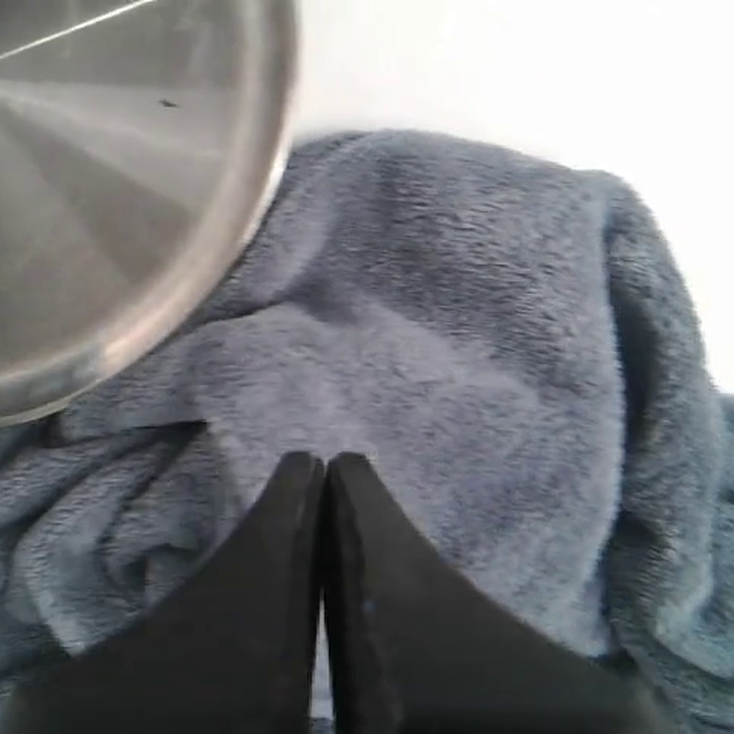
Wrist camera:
If you covered the half of the photo that doesn't show the part of the plate at [26, 184], which half would stay visible, left or right? left
For a grab at the centre of this view, which way would the grab be too far relative to the plate at [26, 184], right or left? right
